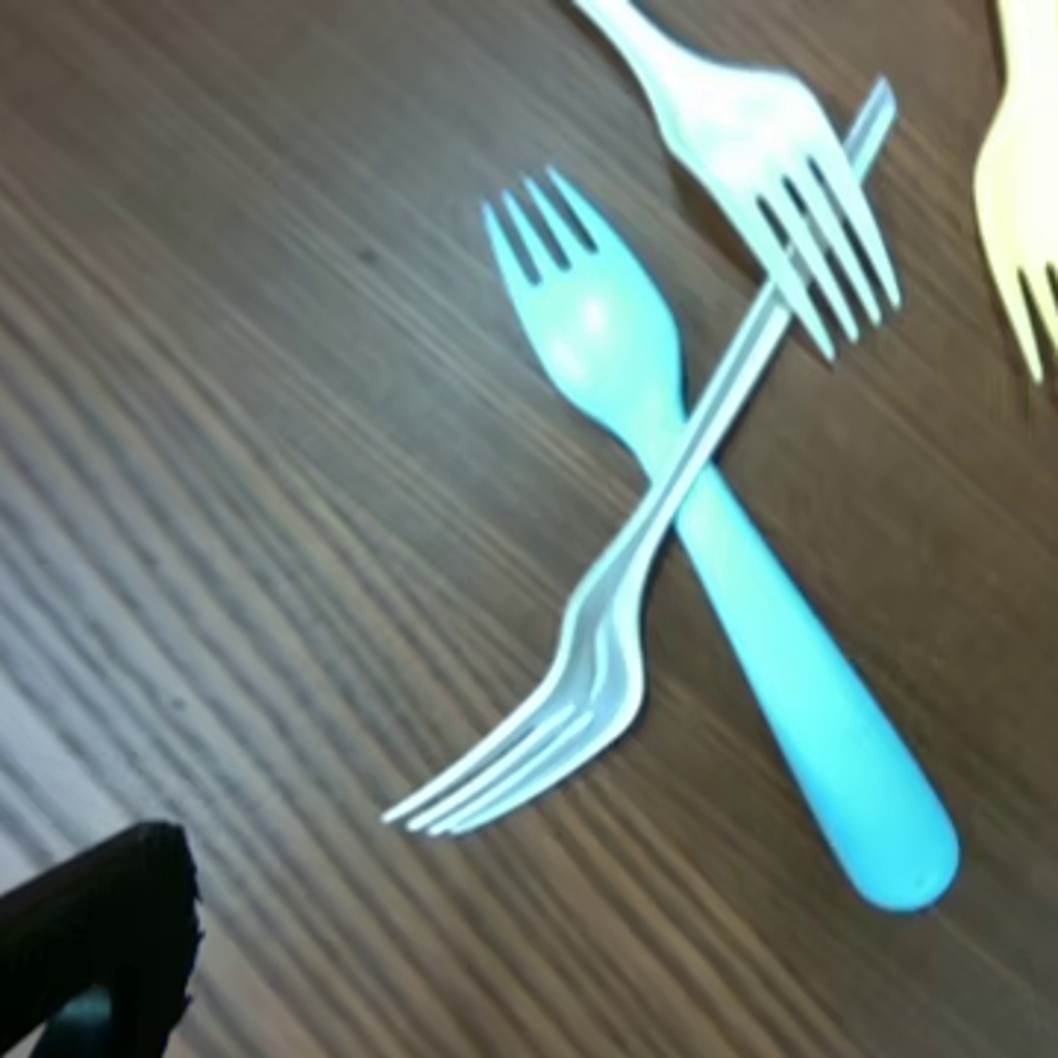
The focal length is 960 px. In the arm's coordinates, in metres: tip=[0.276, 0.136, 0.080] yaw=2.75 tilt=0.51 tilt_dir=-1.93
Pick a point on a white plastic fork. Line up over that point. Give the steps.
White plastic fork: at (745, 121)
Going straight down, the gripper lands at: (662, 733)
Gap right in the picture ≈ 0.015 m
Gap up in the picture ≈ 0.114 m
Picture right, in the arm's axes = (cos(yaw), sin(yaw)) = (cos(2.75), sin(2.75)) = (-0.924, 0.382)
Picture up, in the arm's axes = (-sin(yaw), cos(yaw)) = (-0.382, -0.924)
Move = gap right × picture right + gap up × picture up = 0.015 × (-0.924, 0.382) + 0.114 × (-0.382, -0.924) = (-0.057, -0.100) m
New position = tip + move = (0.276, 0.136) + (-0.057, -0.100) = (0.219, 0.036) m
Length of the move = √((-0.057)² + (-0.100)²) = 0.115 m
Lined up before the move (within 0.02 m)? 0.115 ≥ 0.02, so no
